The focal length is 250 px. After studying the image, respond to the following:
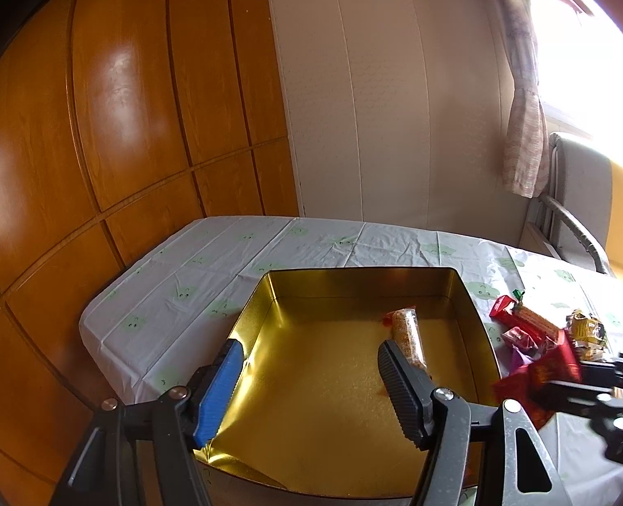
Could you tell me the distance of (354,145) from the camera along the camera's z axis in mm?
1285

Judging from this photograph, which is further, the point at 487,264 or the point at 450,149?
the point at 450,149

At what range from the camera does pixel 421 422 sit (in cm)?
6.0

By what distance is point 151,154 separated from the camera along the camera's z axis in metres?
0.635

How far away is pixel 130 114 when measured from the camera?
1.709 feet

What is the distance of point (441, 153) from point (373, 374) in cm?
124.1

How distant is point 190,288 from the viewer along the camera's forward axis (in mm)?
435

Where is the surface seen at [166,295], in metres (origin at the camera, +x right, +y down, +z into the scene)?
(-0.280, 0.077, 0.424)

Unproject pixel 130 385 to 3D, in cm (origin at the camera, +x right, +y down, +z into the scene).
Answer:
(-25.7, 17.9, 24.9)

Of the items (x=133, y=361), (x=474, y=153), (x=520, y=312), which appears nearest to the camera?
(x=520, y=312)

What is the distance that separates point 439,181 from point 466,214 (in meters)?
0.241

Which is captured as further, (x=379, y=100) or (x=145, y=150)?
(x=379, y=100)

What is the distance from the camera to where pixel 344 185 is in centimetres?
143.5

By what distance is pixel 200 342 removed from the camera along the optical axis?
0.316m

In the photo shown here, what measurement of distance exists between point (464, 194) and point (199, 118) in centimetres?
130.4

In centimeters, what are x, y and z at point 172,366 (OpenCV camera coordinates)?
(-19.0, 15.0, 27.7)

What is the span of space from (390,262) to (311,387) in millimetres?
260

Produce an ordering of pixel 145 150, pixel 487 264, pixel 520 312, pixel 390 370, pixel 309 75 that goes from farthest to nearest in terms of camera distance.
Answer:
pixel 309 75 > pixel 145 150 > pixel 487 264 > pixel 520 312 > pixel 390 370

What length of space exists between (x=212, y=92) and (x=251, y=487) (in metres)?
1.135

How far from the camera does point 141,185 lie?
62.4 cm

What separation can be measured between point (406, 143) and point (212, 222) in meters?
1.029

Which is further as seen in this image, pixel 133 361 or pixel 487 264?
pixel 487 264

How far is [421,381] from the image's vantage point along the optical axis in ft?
0.252
